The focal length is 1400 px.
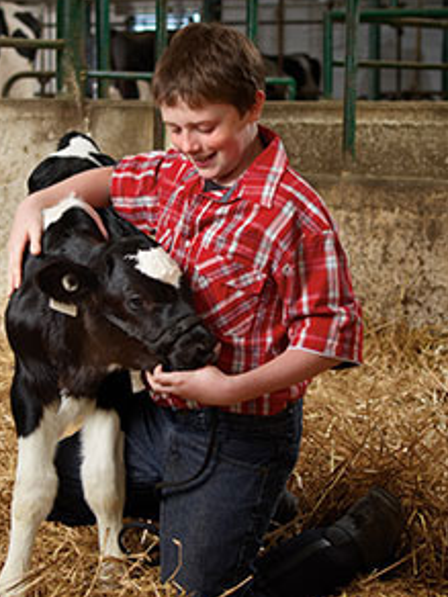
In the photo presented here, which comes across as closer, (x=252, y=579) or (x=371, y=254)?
(x=252, y=579)

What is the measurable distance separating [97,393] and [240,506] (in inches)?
14.8

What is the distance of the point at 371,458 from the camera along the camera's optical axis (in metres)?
3.77

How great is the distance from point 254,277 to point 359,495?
102 centimetres

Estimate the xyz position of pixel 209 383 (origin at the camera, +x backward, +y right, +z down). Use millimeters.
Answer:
(-2676, -27, 161)

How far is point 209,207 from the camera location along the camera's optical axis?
284cm

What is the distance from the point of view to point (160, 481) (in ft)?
9.89

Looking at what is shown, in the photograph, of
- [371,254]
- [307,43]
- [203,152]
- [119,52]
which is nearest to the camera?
[203,152]

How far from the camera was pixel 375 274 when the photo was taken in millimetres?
5673

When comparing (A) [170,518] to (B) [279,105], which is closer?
(A) [170,518]

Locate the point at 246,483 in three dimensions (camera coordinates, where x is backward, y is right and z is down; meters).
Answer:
(-2.90, 0.05, 0.38)

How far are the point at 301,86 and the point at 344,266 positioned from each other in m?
12.9

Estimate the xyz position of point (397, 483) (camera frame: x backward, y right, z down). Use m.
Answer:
(-3.62, 0.44, 0.47)

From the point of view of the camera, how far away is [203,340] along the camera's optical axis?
8.86ft

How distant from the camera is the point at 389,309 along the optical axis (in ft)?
18.5

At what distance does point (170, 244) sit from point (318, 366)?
0.43 meters

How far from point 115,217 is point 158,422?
0.45 metres

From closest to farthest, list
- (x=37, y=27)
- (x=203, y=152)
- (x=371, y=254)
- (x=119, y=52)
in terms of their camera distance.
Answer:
(x=203, y=152) → (x=371, y=254) → (x=37, y=27) → (x=119, y=52)

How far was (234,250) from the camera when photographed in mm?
2783

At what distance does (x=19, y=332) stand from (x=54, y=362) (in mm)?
100

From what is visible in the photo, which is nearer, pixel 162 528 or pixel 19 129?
pixel 162 528

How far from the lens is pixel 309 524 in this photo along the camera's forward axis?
3.46 meters

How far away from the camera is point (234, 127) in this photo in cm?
271
